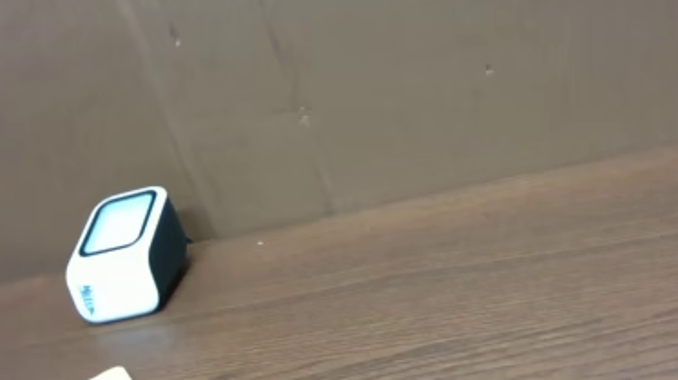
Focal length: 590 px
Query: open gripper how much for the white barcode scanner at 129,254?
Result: My estimate is 118 millimeters.
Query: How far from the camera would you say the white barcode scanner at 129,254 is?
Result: I'd estimate 552 millimeters.
